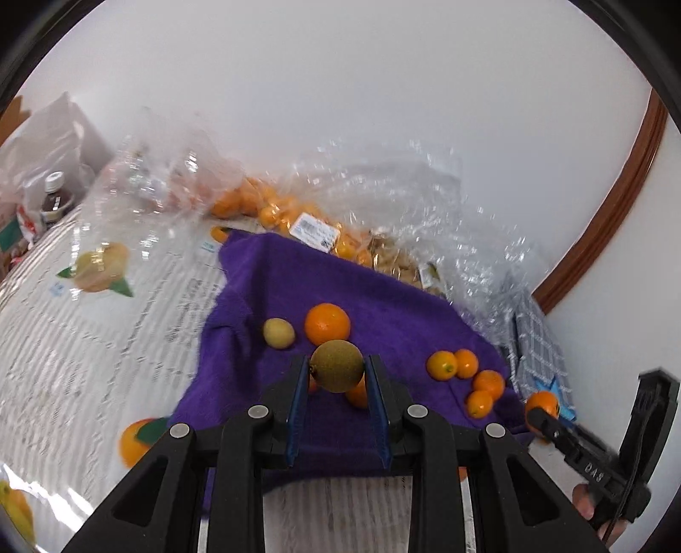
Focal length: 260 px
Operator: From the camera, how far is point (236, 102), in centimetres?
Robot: 28.8 centimetres or so.
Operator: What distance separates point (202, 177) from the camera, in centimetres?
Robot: It's about 24.3 centimetres away.
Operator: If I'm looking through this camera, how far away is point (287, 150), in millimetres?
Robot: It's about 347 millimetres away.
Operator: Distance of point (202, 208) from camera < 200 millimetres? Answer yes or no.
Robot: no
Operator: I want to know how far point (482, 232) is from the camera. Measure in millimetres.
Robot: 331 millimetres.
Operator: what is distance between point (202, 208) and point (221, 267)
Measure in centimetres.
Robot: That's roughly 7.8 centimetres.
